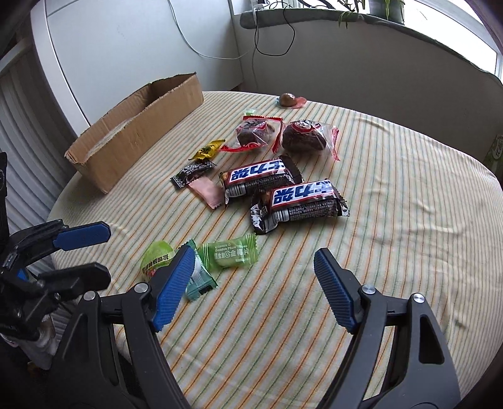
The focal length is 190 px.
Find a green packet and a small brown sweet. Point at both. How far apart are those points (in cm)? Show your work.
Green packet: pixel (234, 252), depth: about 14.4 cm
Small brown sweet: pixel (287, 100), depth: about 27.5 cm
Offset across the image: about 20.8 cm
Depth offset = 27.5 - 14.4 = 13.1 cm
Straight-line distance = sqrt(offset across the image^2 + depth offset^2) = sqrt(20.8^2 + 13.1^2) = 24.6 cm
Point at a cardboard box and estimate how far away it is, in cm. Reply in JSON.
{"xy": [112, 145], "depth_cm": 19.7}
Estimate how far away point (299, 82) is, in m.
0.61
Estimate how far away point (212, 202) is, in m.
0.18
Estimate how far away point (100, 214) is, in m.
0.19
